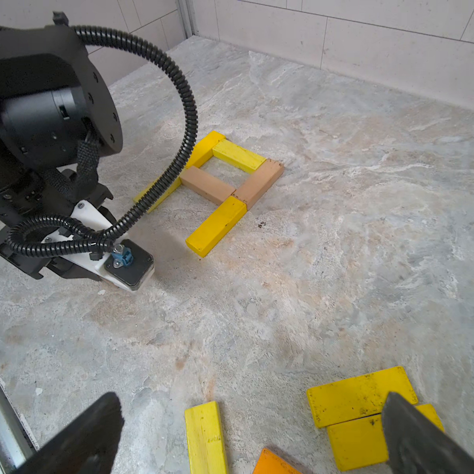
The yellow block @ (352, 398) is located 18.2cm from the end effector's fingertips.
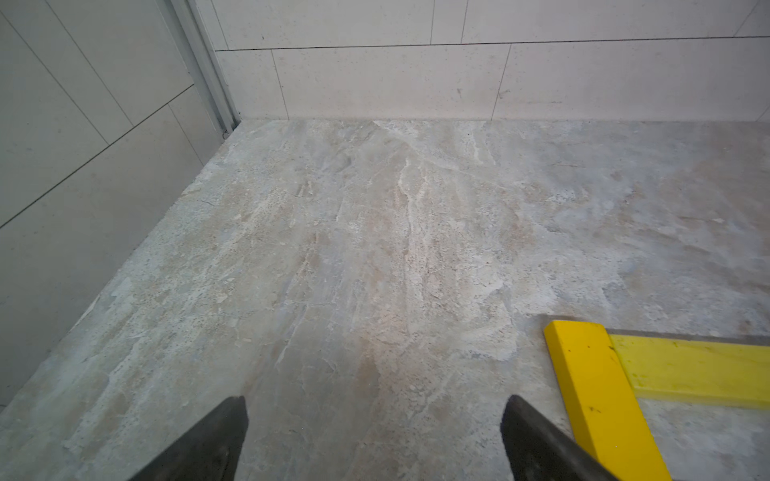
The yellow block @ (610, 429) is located 12.6cm from the end effector's fingertips.
